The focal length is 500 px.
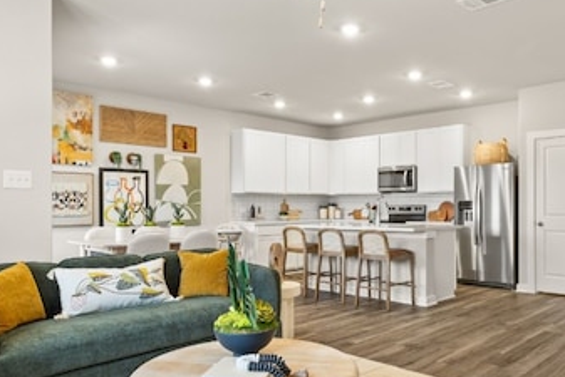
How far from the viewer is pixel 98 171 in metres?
6.51

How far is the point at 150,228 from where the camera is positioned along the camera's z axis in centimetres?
504

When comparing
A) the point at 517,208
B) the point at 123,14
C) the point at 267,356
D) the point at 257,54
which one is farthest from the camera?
the point at 517,208

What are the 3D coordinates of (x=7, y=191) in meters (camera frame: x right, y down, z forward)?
(-1.83, 0.03, 3.51)

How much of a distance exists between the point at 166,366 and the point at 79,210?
4672mm

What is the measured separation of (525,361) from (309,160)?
5772 millimetres

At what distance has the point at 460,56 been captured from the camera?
196 inches

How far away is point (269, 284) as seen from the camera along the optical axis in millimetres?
3414

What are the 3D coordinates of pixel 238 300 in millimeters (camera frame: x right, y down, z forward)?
(-182, 493, 2160)

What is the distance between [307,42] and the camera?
471 cm

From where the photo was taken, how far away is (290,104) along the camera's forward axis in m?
7.51

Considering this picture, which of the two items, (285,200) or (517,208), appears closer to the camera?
(517,208)

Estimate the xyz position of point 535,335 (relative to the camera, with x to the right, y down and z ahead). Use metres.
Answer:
(2.18, 1.27, 4.01)

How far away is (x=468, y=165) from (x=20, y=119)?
5.91 metres

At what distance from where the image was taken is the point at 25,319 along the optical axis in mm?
2817

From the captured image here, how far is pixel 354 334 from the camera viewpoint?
13.8ft

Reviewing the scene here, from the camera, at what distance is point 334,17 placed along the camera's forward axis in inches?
160

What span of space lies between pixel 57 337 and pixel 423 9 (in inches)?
132

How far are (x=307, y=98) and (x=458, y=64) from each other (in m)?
2.35

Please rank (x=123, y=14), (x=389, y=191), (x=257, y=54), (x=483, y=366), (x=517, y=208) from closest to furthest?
(x=483, y=366) → (x=123, y=14) → (x=257, y=54) → (x=517, y=208) → (x=389, y=191)

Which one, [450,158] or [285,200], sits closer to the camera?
[450,158]

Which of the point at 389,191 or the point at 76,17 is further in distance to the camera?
the point at 389,191

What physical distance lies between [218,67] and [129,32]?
120 cm
